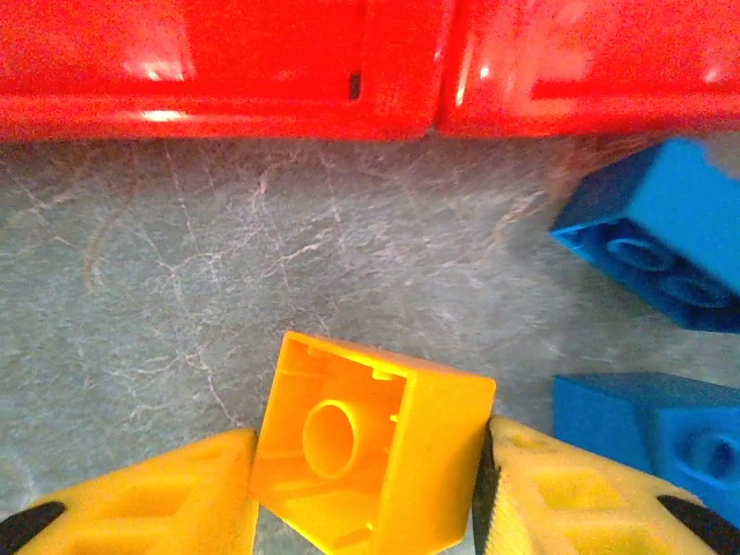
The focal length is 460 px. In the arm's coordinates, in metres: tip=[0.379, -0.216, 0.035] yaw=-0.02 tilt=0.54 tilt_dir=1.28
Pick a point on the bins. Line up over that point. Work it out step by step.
Bins: at (231, 69)
Going straight down, the gripper lands at: (370, 446)
Offset right in the image: about -0.026 m
Offset up in the image: about 0.069 m
Image right, in the arm's axes = (cos(yaw), sin(yaw)) = (cos(-0.02), sin(-0.02)) = (1.000, -0.020)
Image up, in the arm's axes = (-sin(yaw), cos(yaw)) = (0.020, 1.000)
Move = offset right * image right + offset up * image up = -0.026 * (1.000, -0.020) + 0.069 * (0.020, 1.000) = (-0.025, 0.070) m
Goal = tip + move = (0.379, -0.216) + (-0.025, 0.070) = (0.354, -0.146) m
Length of the move = sqrt((-0.025)^2 + 0.070^2) = 0.074 m
Lined up to begin with (within 0.02 m)? 0.074 >= 0.02, so no
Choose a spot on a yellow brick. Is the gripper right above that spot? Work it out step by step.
Yellow brick: at (383, 434)
Going straight down, the gripper lands at: (370, 446)
Offset right in the image: about 0.000 m
Offset up in the image: about 0.006 m
Image right, in the arm's axes = (cos(yaw), sin(yaw)) = (cos(-0.02), sin(-0.02)) = (1.000, -0.020)
Image up, in the arm's axes = (-sin(yaw), cos(yaw)) = (0.020, 1.000)
Move = offset right * image right + offset up * image up = 0.000 * (1.000, -0.020) + 0.006 * (0.020, 1.000) = (0.000, 0.006) m
Goal = tip + move = (0.379, -0.216) + (0.000, 0.006) = (0.379, -0.210) m
Length of the move = sqrt(0.000^2 + 0.006^2) = 0.006 m
Lined up (within 0.02 m)? 0.006 < 0.02, so yes
